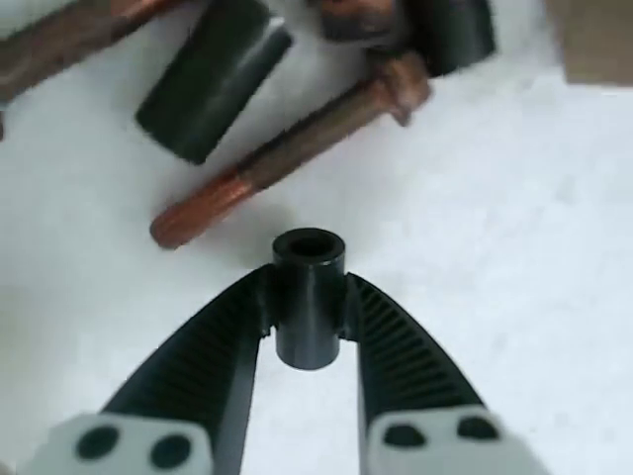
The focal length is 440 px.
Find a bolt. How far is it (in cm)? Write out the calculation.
Pixel: (399, 88)
Edge pixels: (169, 248), (426, 71)
Apparent size = √((426 - 169)² + (248 - 71)²) = 312 px
Actual size ≈ 7.9 cm
Depth = focal length · actual size / apparent size = 440 · 7.9 / 312 = 11.1 cm
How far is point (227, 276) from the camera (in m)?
0.126
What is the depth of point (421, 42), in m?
0.107
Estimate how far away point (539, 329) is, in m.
0.153
